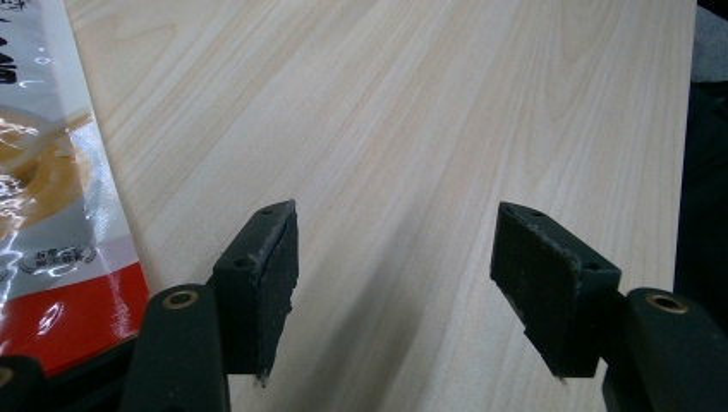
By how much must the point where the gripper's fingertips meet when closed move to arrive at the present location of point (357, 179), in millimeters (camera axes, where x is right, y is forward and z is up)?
(-12, 33, 18)

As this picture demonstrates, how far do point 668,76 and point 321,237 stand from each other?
215 millimetres

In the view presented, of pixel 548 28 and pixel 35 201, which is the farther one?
pixel 548 28

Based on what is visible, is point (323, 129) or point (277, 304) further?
point (323, 129)

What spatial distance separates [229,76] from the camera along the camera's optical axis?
154 millimetres

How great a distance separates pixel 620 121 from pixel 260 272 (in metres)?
0.195

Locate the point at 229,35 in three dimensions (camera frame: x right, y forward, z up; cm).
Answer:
(-5.9, 16.2, 7.5)

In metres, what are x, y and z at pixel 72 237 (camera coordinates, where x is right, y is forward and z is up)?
(-0.086, 0.109, -0.009)

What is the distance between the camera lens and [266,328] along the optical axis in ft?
0.239

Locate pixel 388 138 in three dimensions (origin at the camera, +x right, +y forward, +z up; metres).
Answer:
(0.010, 0.156, 0.029)

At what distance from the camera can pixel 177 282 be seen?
12.0 cm

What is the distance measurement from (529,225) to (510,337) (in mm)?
65

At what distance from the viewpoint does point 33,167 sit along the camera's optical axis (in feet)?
0.372

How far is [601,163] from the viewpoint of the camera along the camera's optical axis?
17.2 cm

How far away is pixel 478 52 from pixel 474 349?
0.141 meters

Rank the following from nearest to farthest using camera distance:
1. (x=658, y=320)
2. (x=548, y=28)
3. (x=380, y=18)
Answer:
(x=658, y=320) < (x=380, y=18) < (x=548, y=28)

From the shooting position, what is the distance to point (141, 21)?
0.513ft

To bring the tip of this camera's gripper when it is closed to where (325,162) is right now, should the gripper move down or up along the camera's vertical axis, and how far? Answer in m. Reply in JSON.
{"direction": "up", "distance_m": 0.025}

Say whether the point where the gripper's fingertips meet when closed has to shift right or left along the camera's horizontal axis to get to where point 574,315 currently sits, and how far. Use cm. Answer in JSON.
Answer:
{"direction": "right", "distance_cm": 3.0}

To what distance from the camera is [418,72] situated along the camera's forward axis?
0.174 metres

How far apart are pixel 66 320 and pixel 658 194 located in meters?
0.229

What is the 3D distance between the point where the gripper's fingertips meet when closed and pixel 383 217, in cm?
2.8

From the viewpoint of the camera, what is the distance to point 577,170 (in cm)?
16.7

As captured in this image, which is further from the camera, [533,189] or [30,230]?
[533,189]

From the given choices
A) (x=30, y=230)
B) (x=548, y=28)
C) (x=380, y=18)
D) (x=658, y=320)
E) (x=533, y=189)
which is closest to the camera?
(x=658, y=320)

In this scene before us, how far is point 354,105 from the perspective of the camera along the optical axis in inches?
6.29

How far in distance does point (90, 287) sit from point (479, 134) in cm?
15.3
